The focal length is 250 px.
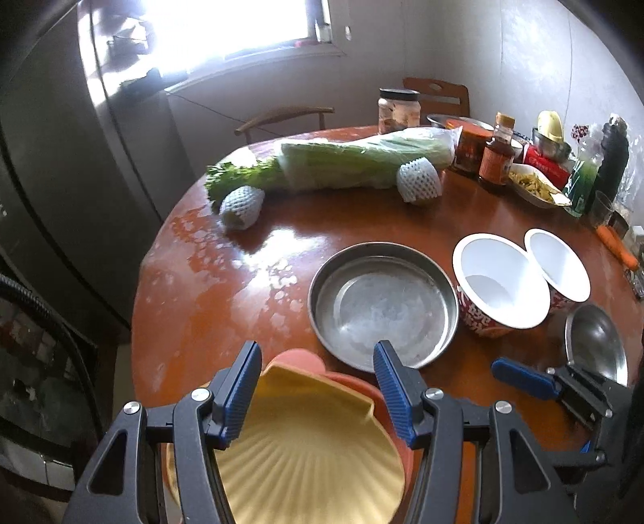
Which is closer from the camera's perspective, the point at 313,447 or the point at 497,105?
the point at 313,447

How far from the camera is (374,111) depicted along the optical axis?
1.124 metres

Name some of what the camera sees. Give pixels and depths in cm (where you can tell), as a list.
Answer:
- steel plate (382, 306): 23.1 cm
- dark fridge (60, 161)
- yellow shell-shaped plate (314, 455): 13.9 cm
- pink plate (354, 387): 15.9 cm
- bagged cabbage (362, 161): 31.2 cm
- round wooden table (226, 290): 26.1 cm

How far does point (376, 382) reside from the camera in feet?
0.612

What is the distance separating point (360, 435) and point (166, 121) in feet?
4.142

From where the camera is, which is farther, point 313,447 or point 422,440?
point 313,447

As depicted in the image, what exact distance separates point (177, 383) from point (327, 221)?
262 mm

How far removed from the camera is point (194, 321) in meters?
0.238

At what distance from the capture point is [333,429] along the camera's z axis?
0.485 feet

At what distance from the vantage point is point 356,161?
1.026ft

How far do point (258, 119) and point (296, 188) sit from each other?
924 millimetres

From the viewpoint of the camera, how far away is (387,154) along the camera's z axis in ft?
1.002

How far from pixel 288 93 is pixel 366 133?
73.9cm

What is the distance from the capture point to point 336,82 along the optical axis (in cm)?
96.9

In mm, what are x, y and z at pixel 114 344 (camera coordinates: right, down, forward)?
(-1198, 362, 1038)

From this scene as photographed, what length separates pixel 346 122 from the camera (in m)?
1.151

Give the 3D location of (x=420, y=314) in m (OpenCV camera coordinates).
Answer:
(0.095, 0.031, 0.221)

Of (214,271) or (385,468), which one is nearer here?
(385,468)
